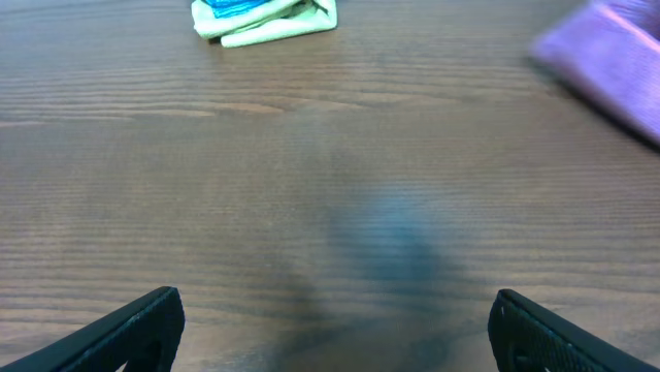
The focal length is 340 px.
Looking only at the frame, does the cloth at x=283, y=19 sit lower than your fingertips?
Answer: No.
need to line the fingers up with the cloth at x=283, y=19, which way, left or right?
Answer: Going by the photo, left.
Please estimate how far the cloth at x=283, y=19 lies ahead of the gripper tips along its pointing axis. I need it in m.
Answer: The cloth at x=283, y=19: 0.341 m.
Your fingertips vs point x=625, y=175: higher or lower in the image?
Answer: The fingertips are lower in the image.
